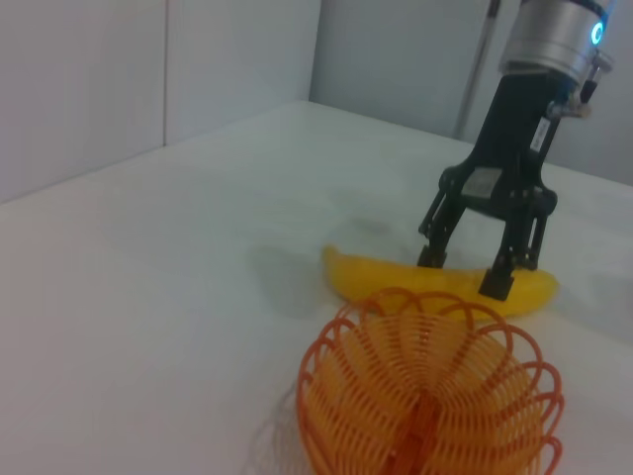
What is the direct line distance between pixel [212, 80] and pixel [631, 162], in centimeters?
58.2 centimeters.
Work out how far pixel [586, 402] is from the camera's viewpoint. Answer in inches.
15.0 inches.
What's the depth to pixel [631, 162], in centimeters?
84.5 centimeters.
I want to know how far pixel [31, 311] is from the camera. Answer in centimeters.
38.6 centimeters.
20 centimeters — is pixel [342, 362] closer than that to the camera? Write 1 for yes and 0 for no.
0
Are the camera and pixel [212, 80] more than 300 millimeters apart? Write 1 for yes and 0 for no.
1
